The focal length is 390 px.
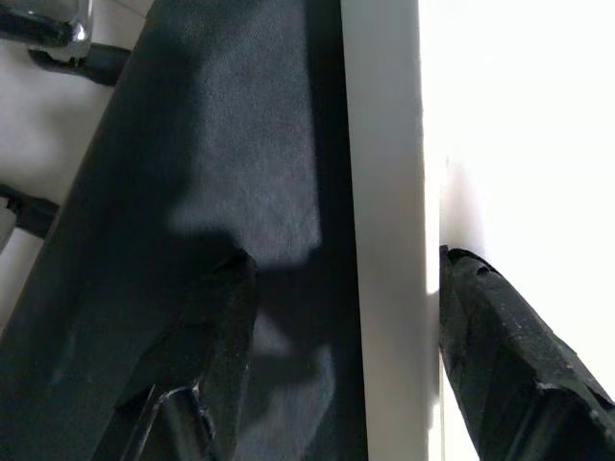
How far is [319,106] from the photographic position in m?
0.114

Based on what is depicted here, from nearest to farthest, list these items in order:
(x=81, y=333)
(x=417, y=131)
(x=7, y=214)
(x=417, y=131)
(x=81, y=333)
(x=7, y=214)

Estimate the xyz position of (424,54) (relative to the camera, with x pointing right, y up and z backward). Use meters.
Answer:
(0.022, 0.033, -0.074)

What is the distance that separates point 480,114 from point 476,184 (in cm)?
1.9

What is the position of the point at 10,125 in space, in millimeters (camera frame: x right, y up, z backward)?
(-514, 179, -666)

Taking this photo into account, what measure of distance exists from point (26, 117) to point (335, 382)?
0.778 m

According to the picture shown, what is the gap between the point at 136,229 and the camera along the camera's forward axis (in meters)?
0.114

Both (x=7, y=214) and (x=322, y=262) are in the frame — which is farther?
(x=7, y=214)

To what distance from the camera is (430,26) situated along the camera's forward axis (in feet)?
0.245

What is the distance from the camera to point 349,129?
0.105 meters

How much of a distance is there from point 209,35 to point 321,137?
0.152 ft

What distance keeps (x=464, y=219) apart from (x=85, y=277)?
107mm

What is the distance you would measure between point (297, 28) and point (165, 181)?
6.0cm

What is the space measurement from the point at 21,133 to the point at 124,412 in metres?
0.798

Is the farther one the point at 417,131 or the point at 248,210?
the point at 248,210

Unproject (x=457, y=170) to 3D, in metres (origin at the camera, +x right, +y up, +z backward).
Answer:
(0.039, 0.015, -0.101)

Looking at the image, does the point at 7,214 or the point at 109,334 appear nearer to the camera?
the point at 109,334

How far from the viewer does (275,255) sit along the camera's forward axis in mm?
116

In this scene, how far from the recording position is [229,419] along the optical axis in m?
0.072

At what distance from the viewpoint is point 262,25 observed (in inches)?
4.64

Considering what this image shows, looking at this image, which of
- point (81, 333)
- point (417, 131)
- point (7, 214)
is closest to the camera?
point (417, 131)

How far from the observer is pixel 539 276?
0.358 ft

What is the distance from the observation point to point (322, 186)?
114 millimetres
